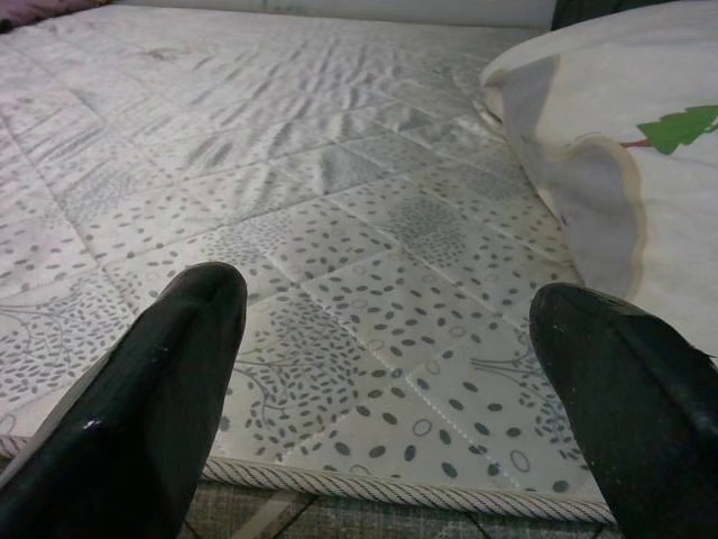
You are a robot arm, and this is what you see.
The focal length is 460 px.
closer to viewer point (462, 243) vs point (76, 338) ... point (76, 338)
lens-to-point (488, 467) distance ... 8.8 in
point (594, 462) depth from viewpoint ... 3.1 in
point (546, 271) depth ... 14.4 in
